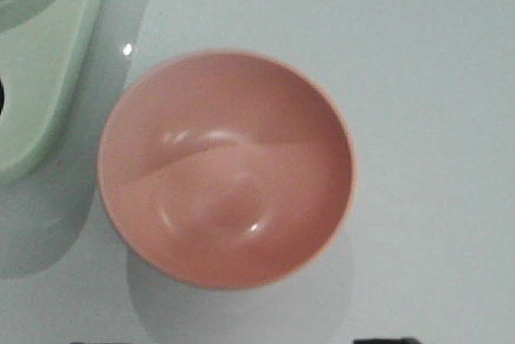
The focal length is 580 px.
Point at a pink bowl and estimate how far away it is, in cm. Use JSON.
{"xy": [226, 158], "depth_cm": 35.5}
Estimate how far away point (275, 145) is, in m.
0.355
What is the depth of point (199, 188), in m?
0.348
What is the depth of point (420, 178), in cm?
37.3
